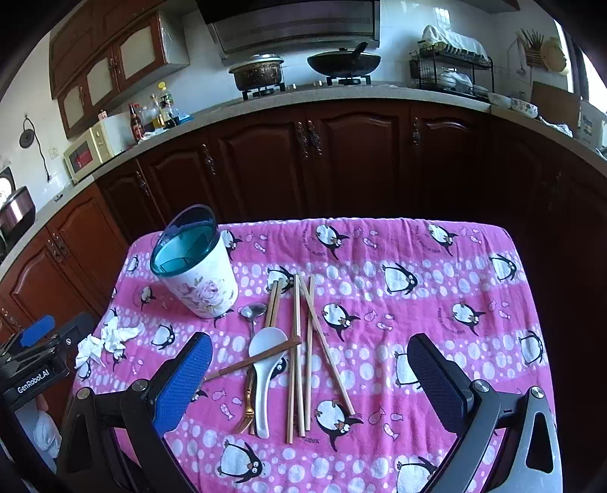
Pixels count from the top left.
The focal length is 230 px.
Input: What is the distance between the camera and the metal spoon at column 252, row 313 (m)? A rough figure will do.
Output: about 0.34 m
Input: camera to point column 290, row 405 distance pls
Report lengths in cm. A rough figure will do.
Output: about 23 cm
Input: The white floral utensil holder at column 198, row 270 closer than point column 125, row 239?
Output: yes
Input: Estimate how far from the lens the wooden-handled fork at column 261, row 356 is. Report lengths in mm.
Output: about 280 mm
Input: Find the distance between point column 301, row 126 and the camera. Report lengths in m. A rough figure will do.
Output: about 0.76 m
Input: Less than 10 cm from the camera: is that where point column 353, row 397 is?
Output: no
